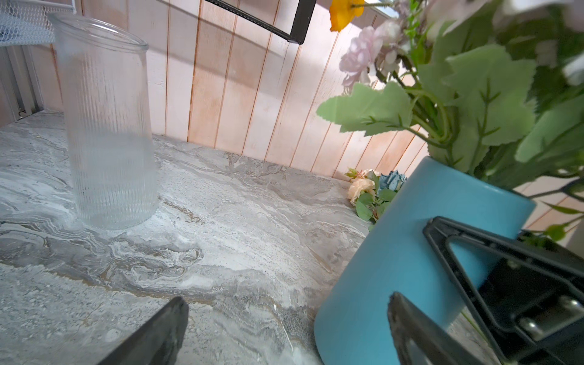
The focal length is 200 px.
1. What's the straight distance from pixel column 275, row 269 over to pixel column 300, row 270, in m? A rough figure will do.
0.04 metres
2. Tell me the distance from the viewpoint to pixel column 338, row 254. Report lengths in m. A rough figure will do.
0.36 metres
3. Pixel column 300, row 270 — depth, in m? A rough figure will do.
0.31 metres
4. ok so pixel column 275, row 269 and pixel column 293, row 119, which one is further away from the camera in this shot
pixel column 293, row 119
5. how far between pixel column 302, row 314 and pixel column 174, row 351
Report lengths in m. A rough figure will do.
0.21 metres
